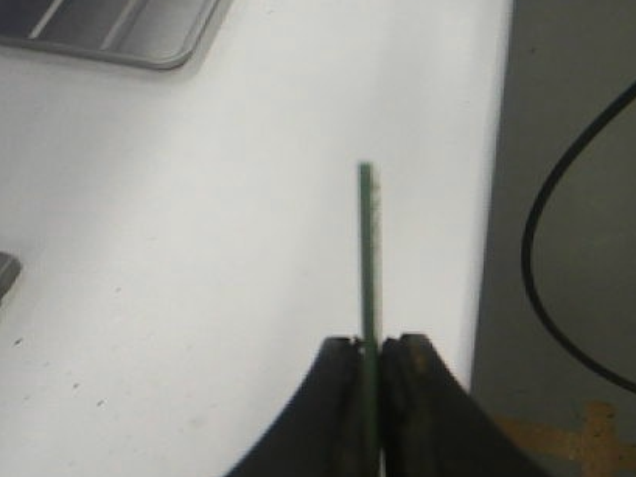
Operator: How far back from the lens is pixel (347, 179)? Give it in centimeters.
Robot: Depth: 40.2 centimeters.
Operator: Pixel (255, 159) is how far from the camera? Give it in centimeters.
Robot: Its depth is about 41.2 centimeters.
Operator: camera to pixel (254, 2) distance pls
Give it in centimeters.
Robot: Roughly 48.6 centimeters from the viewpoint.
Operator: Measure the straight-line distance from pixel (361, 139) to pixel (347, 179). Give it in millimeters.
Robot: 30 millimeters or so.
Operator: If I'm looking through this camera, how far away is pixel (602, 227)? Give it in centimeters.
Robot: Its depth is about 126.8 centimeters.
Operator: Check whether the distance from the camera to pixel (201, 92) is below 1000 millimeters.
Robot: Yes.
